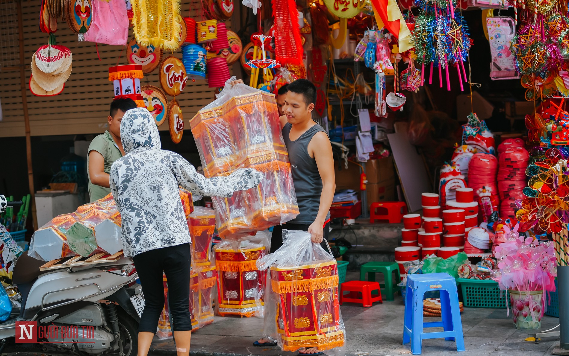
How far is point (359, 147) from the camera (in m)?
7.50
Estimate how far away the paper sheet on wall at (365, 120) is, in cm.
745.3
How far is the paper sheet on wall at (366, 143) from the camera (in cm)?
749.6
